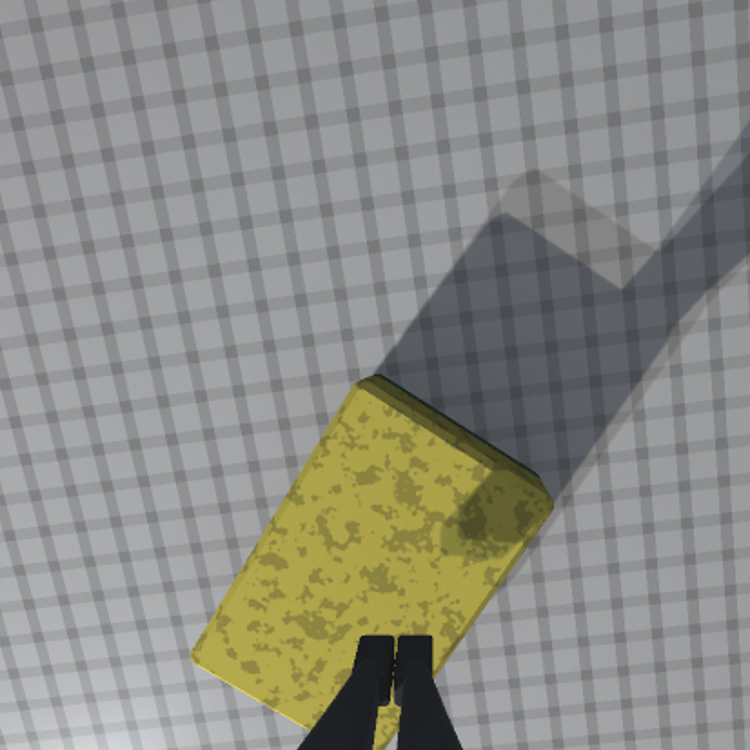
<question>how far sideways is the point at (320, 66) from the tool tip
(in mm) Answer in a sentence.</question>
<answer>The sideways correction needed to align the end effector with the point at (320, 66) is 21 mm to the left.</answer>
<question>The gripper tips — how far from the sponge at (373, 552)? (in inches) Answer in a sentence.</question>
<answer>From the fingertips, the distance to the sponge at (373, 552) comes to 0.9 in.</answer>
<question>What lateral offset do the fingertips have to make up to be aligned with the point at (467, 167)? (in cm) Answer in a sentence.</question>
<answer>The left-right offset of the point at (467, 167) with respect to the end effector is 1.8 cm to the right.</answer>
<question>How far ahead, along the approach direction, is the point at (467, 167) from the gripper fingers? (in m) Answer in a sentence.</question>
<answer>Moving straight along its axis, the tool tip reaches the level of the point at (467, 167) after 0.044 m.</answer>
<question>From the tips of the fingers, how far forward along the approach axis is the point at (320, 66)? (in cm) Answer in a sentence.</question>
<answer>Along where the gripper points, the separation between its tips and the point at (320, 66) is 4.6 cm.</answer>
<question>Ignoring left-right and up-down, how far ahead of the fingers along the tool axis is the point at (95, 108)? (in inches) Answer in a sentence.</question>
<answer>The axial distance from the jaws to the point at (95, 108) is 1.9 in.</answer>
